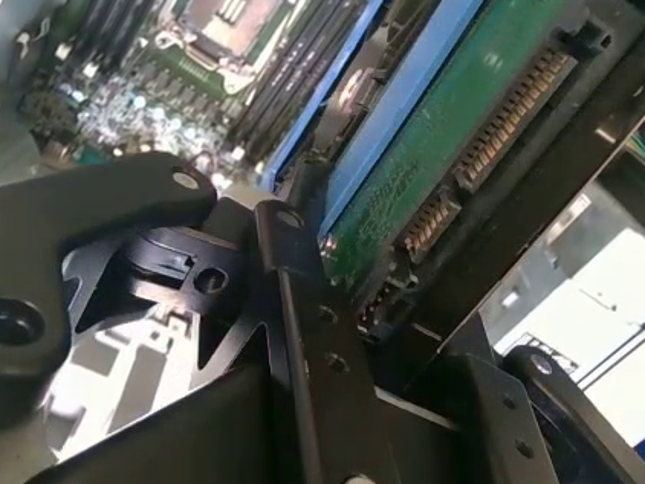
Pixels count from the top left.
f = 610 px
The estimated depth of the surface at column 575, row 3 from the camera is 9.0 centimeters.
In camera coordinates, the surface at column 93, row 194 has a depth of 9.4 centimeters.
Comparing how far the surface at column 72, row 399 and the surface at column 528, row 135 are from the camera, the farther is the surface at column 72, row 399.
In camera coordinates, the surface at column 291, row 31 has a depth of 42.3 centimeters.
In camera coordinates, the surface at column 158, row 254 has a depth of 10.5 centimeters.
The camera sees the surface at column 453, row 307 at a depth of 10.9 centimeters.
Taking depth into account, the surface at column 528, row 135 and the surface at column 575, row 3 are 2.1 centimeters apart.
